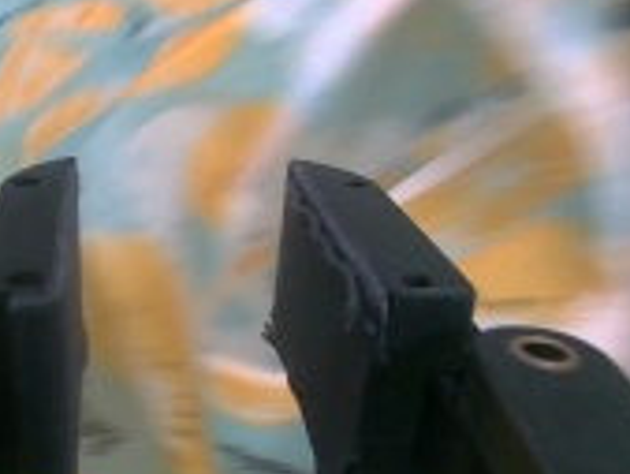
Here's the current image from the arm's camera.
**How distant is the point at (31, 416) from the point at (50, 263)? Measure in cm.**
1.7 cm

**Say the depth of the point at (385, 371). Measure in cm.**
8.6 cm

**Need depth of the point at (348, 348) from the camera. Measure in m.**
0.093 m

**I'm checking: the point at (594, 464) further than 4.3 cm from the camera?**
yes

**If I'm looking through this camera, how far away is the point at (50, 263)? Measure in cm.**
8.6 cm

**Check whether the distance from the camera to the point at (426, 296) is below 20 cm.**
yes

